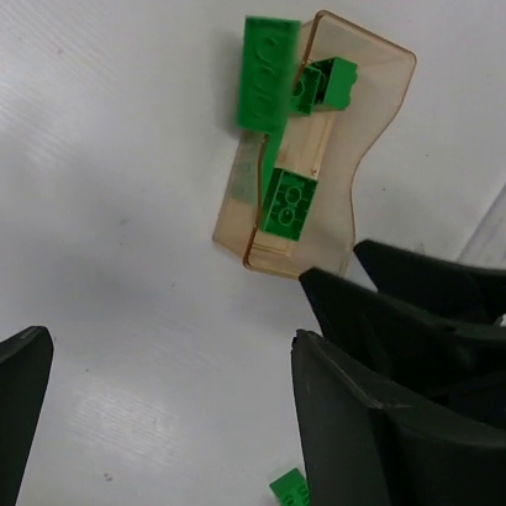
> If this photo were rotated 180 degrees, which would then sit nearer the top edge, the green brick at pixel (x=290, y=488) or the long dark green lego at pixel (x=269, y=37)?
The green brick.
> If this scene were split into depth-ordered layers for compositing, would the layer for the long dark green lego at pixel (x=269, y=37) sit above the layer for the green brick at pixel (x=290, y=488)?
Yes.
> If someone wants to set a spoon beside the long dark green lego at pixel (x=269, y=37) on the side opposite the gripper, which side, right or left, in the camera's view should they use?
Right.
